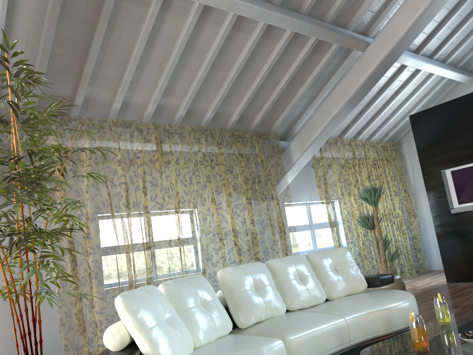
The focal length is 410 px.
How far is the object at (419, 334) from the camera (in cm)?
199.1
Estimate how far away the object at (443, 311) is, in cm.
239.4
